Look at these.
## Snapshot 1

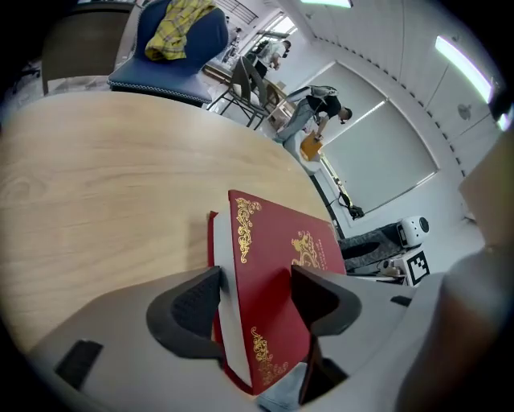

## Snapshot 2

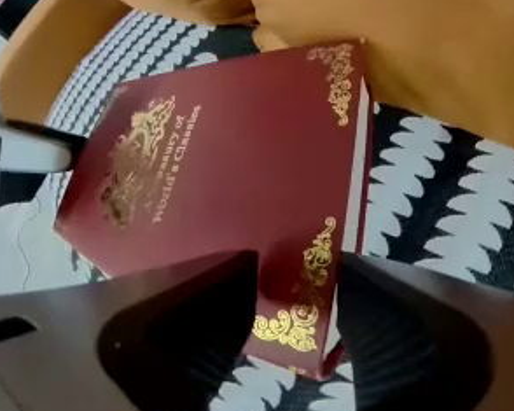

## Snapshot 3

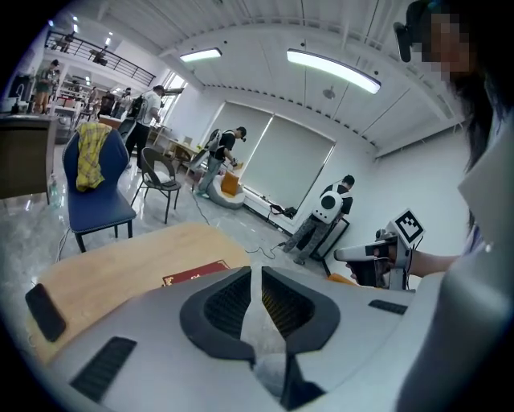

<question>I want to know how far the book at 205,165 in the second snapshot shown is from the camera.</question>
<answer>14.1 centimetres.</answer>
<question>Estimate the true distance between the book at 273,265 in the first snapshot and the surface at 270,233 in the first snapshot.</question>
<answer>3.1 centimetres.</answer>
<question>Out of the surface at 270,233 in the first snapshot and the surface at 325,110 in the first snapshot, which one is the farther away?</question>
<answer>The surface at 325,110 in the first snapshot.</answer>
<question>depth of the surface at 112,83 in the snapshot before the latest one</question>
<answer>40.0 centimetres.</answer>
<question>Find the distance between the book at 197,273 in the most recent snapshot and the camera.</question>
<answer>40.6 centimetres.</answer>
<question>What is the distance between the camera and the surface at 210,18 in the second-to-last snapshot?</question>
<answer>28.2 centimetres.</answer>
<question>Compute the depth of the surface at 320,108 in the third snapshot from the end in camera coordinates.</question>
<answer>140.6 centimetres.</answer>
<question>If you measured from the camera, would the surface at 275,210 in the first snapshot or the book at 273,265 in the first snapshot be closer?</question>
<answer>The book at 273,265 in the first snapshot.</answer>
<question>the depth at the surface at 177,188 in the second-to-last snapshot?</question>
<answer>14.7 centimetres.</answer>
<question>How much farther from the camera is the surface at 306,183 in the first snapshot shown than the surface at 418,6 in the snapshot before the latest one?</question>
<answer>38.1 centimetres.</answer>
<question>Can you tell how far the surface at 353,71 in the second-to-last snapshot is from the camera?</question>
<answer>11.0 centimetres.</answer>
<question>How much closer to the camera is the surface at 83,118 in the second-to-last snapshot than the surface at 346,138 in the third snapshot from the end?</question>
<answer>159.4 centimetres.</answer>
